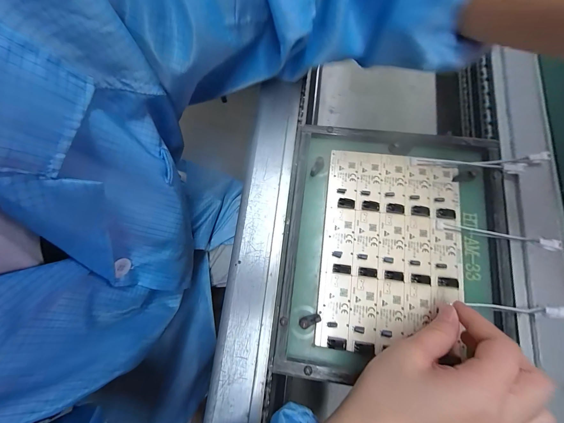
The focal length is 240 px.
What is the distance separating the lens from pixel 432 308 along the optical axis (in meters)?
0.223

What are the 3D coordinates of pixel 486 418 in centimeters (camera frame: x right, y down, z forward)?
(11.3, 11.5, 13.5)

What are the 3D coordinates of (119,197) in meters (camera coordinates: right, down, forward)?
(-0.137, -0.012, 0.206)

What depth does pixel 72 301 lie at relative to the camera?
20.4cm

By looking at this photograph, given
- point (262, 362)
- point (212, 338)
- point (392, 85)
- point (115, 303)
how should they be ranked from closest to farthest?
point (262, 362)
point (115, 303)
point (392, 85)
point (212, 338)

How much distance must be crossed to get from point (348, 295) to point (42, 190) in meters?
0.242

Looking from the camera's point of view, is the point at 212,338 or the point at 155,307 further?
the point at 212,338

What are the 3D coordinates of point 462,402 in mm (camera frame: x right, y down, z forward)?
(104, 109, 140)

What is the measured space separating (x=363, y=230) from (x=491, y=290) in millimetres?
123

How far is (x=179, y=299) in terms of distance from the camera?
12.78 inches

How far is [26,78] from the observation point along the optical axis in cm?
13.0

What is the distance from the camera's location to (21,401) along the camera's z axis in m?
0.157

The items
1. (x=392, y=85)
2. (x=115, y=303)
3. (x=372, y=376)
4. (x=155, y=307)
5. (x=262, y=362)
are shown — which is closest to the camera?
(x=372, y=376)

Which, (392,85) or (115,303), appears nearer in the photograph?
(115,303)

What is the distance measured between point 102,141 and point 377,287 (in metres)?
0.256

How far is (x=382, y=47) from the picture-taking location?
0.603 ft

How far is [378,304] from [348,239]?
6.5 cm

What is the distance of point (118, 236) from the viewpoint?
22.0 centimetres

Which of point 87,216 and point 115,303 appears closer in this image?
point 87,216

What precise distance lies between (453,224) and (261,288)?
0.646 ft

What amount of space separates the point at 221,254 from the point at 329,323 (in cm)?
28.8

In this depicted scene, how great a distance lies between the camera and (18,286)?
0.509 feet

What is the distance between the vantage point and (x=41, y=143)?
0.455ft
